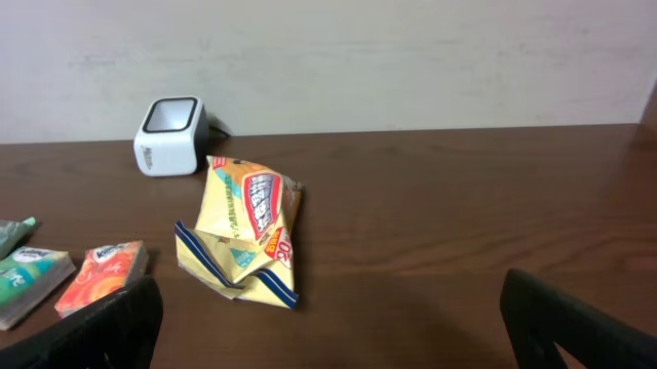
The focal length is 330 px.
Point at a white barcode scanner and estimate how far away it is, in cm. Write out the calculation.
Location: (171, 133)
Endpoints: (136, 136), (207, 136)
Apparent size = 207 - 136 = 71 px
Physical size: about 10.2 cm
Depth = focal length * physical size / apparent size = 330 * 10.2 / 71 = 47.4 cm
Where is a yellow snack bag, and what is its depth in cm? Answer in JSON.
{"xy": [233, 251], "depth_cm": 28.5}
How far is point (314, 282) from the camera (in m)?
0.31
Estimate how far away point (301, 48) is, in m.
0.54
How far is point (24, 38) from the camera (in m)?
0.54
